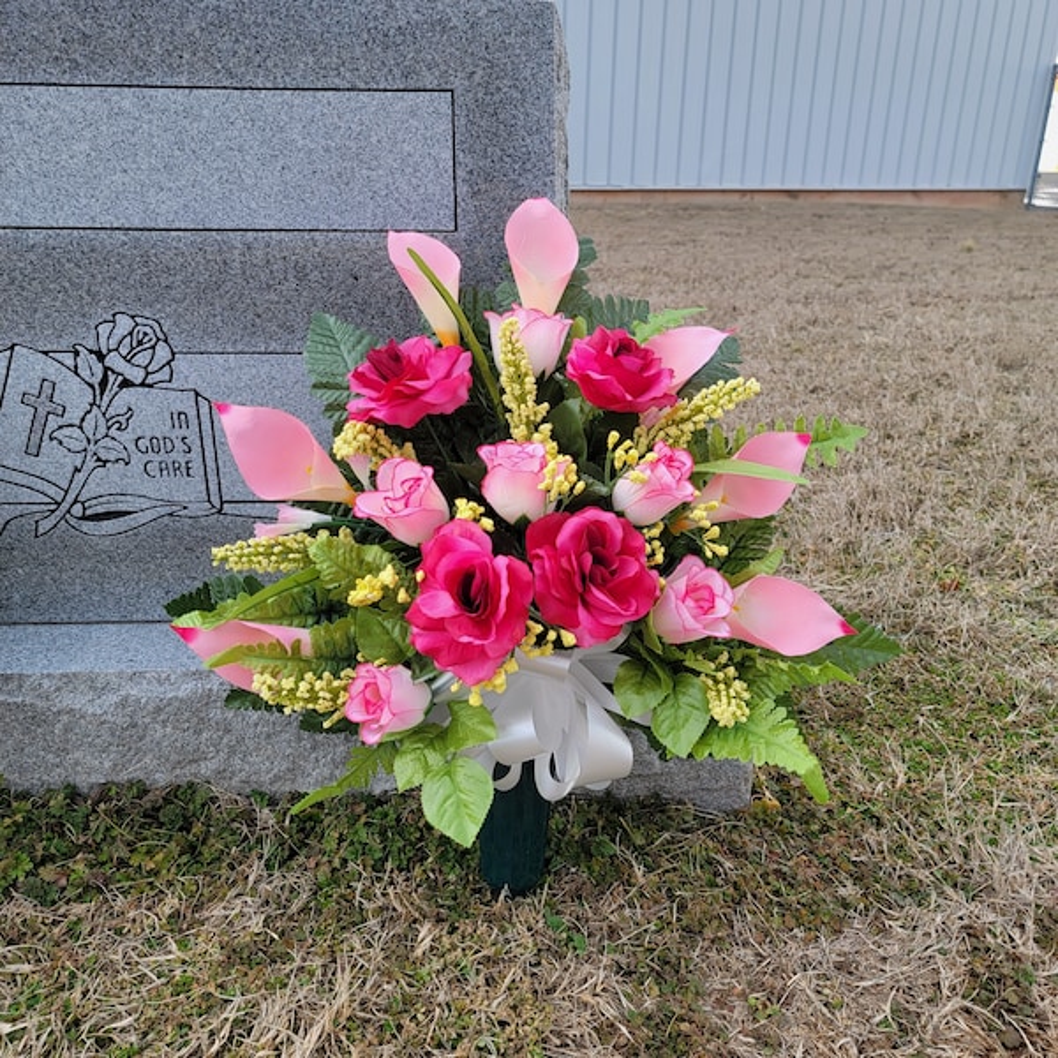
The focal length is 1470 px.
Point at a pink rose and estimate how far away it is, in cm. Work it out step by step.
Pixel: (469, 603)
Opposite edges: (464, 521), (471, 685)
Size in the image = √((471 − 464)² + (685 − 521)²) = 164 px
Real size ≈ 10.4 cm
Depth = focal length × real size / size in the image = 1470 × 10.4 / 164 = 93.2 cm
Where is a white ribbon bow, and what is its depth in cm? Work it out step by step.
Pixel: (559, 723)
Opposite edges: (508, 789), (605, 644)
Size in the image = √((605 − 508)² + (789 − 644)²) = 174 px
Real size ≈ 12.7 cm
Depth = focal length × real size / size in the image = 1470 × 12.7 / 174 = 107.3 cm
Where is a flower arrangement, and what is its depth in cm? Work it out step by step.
Pixel: (524, 543)
Opposite edges: (217, 549), (894, 649)
Size in the image = √((894 − 217)² + (649 − 549)²) = 684 px
Real size ≈ 48.0 cm
Depth = focal length × real size / size in the image = 1470 × 48.0 / 684 = 103.2 cm
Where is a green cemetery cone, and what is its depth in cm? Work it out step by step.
Pixel: (515, 836)
Opposite edges: (512, 894), (528, 762)
Size in the image = √((528 − 512)² + (894 − 762)²) = 133 px
Real size ≈ 11.2 cm
Depth = focal length × real size / size in the image = 1470 × 11.2 / 133 = 123.8 cm
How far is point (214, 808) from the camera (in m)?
1.388
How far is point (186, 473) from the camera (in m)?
1.422
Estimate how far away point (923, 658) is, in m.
1.632
